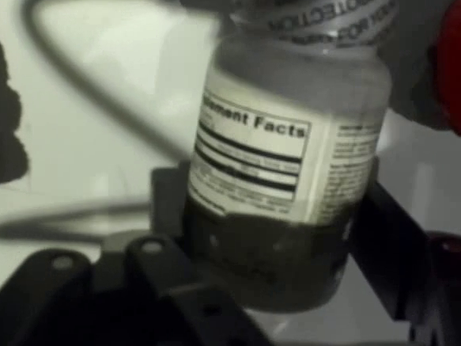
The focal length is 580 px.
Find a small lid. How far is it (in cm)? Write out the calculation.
Location: (294, 8)
Edges: (233, 2), (393, 21)
Size in the image = √((393 - 233)² + (21 - 2)²) = 161 px
Actual size ≈ 3.8 cm
Depth = focal length × actual size / size in the image = 580 × 3.8 / 161 = 13.7 cm
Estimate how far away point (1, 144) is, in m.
0.19
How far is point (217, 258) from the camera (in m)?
0.15
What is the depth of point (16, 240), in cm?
20.4
